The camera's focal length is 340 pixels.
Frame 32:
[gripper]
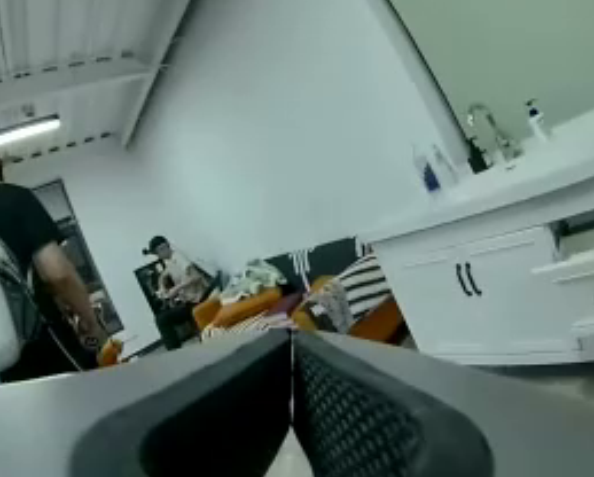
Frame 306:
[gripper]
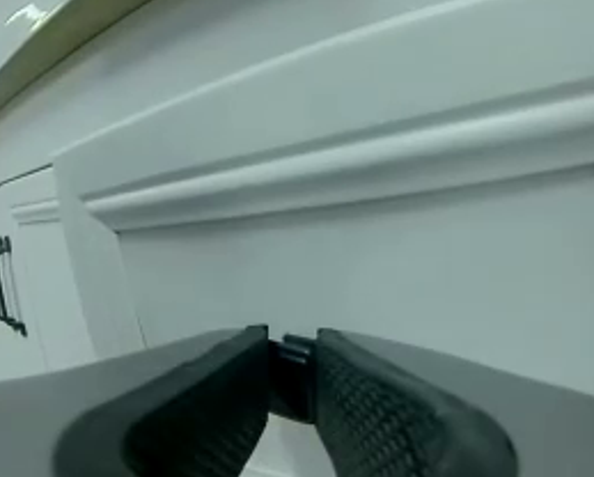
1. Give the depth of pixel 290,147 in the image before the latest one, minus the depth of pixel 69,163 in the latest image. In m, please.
2.00 m
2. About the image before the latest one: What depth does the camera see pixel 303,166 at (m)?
2.12 m
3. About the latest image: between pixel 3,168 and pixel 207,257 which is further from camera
Pixel 3,168
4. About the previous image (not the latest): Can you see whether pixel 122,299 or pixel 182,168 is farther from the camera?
Pixel 122,299
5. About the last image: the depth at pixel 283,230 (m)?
0.13 m
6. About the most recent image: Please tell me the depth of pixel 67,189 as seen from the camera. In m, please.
0.15 m
